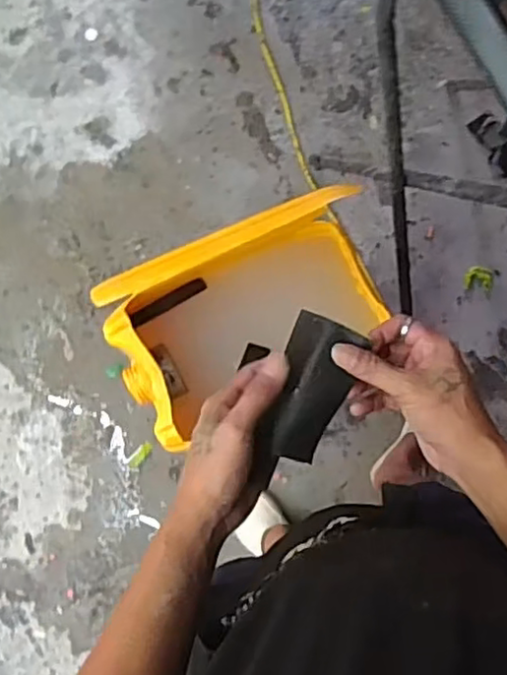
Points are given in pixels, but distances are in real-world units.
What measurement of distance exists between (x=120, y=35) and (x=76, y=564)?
122.2 centimetres

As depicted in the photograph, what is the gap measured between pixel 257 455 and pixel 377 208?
3.909 feet

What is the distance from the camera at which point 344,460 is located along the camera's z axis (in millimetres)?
1455

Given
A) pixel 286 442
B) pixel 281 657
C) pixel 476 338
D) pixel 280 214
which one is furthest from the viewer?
pixel 476 338

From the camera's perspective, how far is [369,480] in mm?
1419

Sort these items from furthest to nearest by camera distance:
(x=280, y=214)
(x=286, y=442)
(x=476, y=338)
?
(x=476, y=338), (x=280, y=214), (x=286, y=442)

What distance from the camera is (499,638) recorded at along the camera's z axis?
31.8 cm

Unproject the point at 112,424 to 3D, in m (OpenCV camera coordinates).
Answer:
(-0.310, 0.197, 1.497)

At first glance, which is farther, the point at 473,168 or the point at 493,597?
the point at 473,168

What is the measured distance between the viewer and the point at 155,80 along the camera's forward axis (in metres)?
1.624

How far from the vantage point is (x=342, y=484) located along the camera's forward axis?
1433 mm

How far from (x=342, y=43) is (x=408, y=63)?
0.553 feet

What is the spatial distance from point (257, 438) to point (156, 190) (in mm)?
1181

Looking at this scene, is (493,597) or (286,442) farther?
(286,442)

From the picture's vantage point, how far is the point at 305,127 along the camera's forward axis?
5.320 ft

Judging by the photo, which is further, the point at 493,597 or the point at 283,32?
the point at 283,32

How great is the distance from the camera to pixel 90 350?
4.985ft

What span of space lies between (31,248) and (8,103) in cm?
34.3

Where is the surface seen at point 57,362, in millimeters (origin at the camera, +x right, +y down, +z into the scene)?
(-430, 59, 1509)

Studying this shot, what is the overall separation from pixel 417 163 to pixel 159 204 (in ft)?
2.070

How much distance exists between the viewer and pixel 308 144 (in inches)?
63.73

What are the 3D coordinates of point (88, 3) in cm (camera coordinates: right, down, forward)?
(-38.2, -78.1, 165.1)

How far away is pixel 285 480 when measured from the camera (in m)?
1.455
